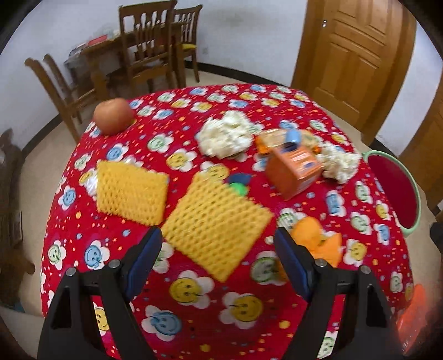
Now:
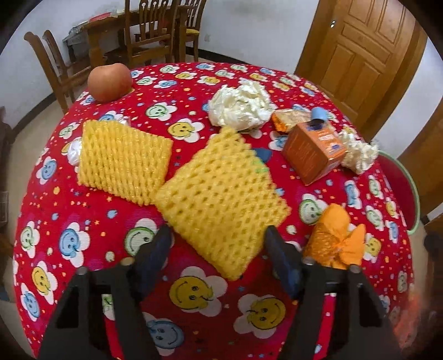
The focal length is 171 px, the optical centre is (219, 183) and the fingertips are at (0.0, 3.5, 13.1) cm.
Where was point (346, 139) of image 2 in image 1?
[327, 151]
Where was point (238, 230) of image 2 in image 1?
[224, 243]
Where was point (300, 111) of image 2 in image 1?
[284, 129]
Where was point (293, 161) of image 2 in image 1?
[273, 179]
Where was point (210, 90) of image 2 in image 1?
[202, 117]
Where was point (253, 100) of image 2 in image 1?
[234, 130]
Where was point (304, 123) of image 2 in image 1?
[280, 145]
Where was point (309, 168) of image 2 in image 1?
[285, 186]
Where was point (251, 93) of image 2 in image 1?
[231, 124]
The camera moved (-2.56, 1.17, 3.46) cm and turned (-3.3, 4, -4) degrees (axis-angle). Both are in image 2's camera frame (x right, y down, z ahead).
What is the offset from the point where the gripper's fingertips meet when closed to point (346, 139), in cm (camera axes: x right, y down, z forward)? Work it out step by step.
In image 1: (327, 151)
Lens distortion: too large to triangulate
Estimated depth ≈ 16.5 cm
Right of the camera ≈ 15.9 cm
Down from the camera ≈ -5.5 cm
Offset = (right, down, depth) − fingertips = (15.9, -5.5, 16.5) − (0.0, 3.5, 13.1) = (15.9, -9.0, 3.4) cm
Between the fingers? no
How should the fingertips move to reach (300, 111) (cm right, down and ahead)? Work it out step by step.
In image 1: (284, 129)
Lens distortion: too large to triangulate
Estimated depth ≈ 19.8 cm
Right of the camera ≈ 11.0 cm
Down from the camera ≈ -9.8 cm
Offset = (right, down, depth) − fingertips = (11.0, -9.8, 19.8) − (0.0, 3.5, 13.1) = (11.0, -13.3, 6.7) cm
Between the fingers? no
